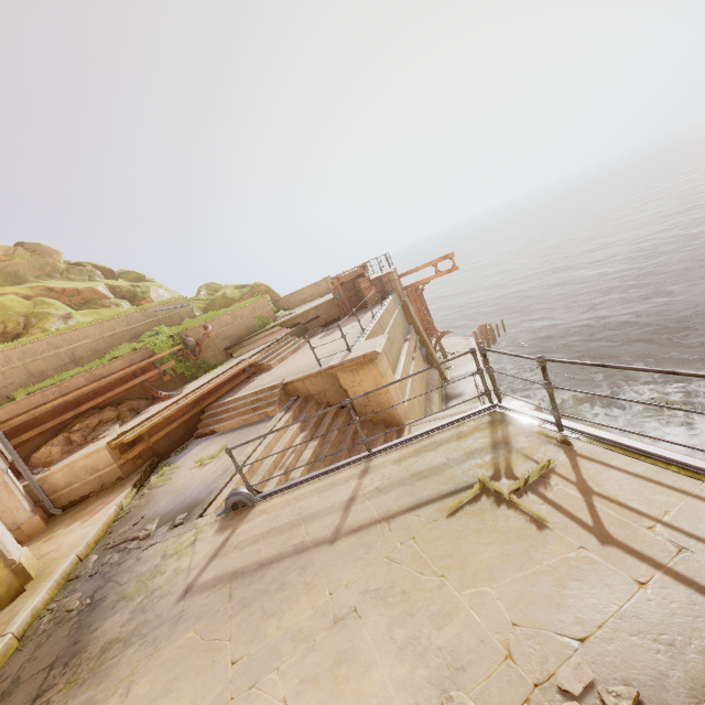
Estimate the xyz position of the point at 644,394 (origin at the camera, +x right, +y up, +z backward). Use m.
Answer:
(12.81, -1.86, -15.45)

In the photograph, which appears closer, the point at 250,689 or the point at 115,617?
the point at 250,689

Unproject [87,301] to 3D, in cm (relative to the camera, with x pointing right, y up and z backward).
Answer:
(-1531, 296, -2038)

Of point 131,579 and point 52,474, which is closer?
point 131,579

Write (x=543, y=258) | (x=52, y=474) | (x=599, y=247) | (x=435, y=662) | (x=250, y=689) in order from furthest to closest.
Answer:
1. (x=543, y=258)
2. (x=599, y=247)
3. (x=52, y=474)
4. (x=250, y=689)
5. (x=435, y=662)

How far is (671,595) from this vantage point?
236 cm

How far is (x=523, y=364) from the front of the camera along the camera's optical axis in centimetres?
2403

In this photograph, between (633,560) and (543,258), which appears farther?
(543,258)

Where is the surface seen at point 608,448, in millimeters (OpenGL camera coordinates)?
(2722, -1024, -3746)

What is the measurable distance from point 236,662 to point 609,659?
9.80ft

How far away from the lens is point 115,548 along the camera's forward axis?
6.30 metres

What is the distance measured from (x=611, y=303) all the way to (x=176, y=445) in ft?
103

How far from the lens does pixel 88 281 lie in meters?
23.3

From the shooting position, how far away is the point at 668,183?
74.6m

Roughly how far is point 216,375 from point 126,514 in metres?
6.02

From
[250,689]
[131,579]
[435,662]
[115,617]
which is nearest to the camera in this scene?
[435,662]

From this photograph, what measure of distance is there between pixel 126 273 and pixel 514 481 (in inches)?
1258

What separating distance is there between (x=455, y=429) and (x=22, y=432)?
11.8m

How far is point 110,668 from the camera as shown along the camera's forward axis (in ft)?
12.3

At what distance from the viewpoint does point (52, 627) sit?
15.8 feet

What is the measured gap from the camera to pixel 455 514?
148 inches

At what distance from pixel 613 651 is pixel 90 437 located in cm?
1223

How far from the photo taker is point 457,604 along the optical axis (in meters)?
2.88
